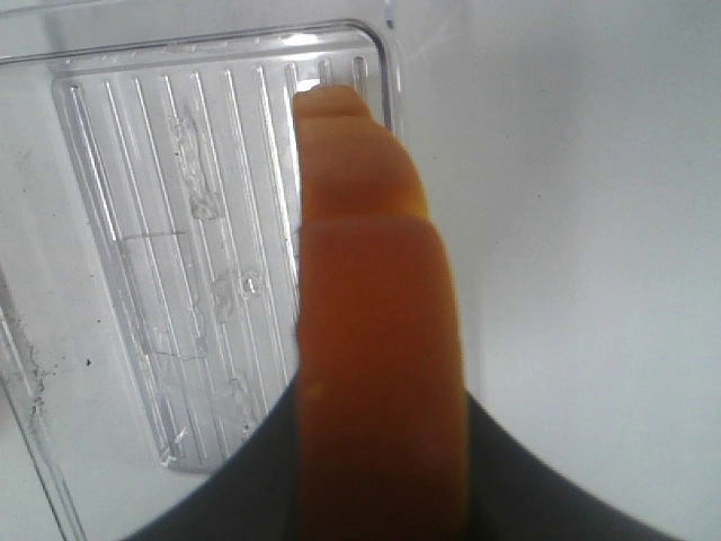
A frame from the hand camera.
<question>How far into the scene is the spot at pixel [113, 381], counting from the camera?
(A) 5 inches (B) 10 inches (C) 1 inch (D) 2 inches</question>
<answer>B</answer>
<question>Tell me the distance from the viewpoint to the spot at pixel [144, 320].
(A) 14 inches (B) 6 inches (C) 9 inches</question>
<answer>C</answer>
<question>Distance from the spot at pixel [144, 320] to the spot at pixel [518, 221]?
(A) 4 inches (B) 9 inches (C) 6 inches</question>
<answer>C</answer>
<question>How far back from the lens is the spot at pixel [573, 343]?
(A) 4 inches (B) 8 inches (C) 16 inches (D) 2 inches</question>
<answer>B</answer>
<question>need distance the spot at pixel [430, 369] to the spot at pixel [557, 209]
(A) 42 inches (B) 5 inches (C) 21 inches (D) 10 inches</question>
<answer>B</answer>
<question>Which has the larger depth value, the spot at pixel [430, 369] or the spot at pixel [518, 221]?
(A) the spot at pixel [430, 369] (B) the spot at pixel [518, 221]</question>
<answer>B</answer>
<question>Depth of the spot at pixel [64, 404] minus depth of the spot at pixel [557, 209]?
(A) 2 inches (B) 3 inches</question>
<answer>B</answer>
